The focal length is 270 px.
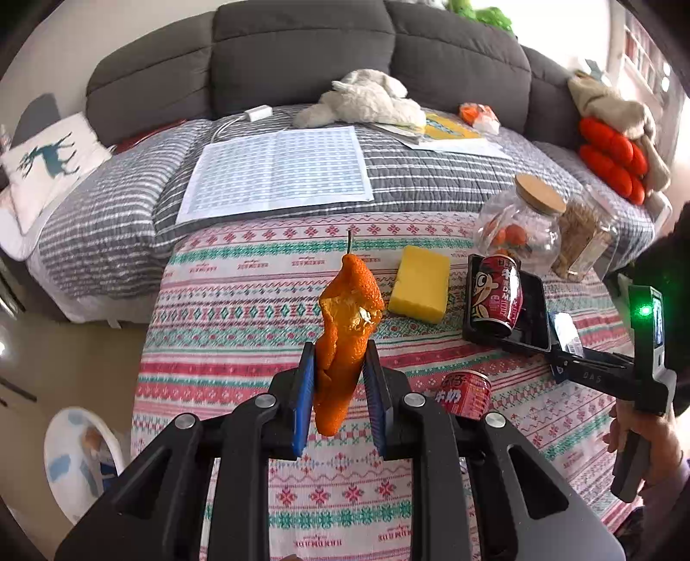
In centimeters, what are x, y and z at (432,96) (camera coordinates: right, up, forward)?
(29.0, 58.7, 63.7)

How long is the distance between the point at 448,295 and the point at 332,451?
0.700 feet

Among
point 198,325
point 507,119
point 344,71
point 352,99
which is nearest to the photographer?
point 198,325

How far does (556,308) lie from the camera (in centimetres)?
28.4

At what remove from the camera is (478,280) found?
259 millimetres

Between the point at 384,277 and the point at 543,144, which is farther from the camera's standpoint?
the point at 543,144

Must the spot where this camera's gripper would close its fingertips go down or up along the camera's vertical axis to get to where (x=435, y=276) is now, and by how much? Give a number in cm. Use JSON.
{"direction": "up", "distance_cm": 4.5}

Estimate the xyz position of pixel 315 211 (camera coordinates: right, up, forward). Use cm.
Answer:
(-3.2, 10.0, 35.0)

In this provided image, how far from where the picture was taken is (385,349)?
0.842ft

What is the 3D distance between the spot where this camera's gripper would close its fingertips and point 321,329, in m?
0.14

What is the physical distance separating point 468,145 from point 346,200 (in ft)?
1.06

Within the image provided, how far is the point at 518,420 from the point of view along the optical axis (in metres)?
0.20

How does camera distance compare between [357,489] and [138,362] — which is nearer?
[357,489]

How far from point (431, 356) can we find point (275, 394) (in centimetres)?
20.7

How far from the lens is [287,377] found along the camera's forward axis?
9.4 cm

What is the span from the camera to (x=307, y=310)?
28.2cm

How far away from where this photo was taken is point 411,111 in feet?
1.54

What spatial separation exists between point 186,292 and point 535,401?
0.42 meters

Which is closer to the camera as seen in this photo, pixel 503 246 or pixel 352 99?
pixel 503 246

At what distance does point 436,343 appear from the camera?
0.26 meters

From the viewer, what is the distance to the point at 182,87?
0.53 m

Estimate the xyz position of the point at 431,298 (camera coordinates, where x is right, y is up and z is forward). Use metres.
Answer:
(0.094, -0.013, 0.260)

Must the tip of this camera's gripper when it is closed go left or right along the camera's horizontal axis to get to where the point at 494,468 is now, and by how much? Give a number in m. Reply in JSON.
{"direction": "right", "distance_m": 0.040}

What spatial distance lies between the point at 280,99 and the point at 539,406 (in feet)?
2.83

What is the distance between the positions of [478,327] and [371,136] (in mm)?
375

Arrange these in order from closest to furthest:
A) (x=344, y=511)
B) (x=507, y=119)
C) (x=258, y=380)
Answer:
(x=344, y=511) < (x=258, y=380) < (x=507, y=119)

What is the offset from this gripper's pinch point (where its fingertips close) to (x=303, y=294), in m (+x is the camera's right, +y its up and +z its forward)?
(-0.040, 0.026, 0.164)
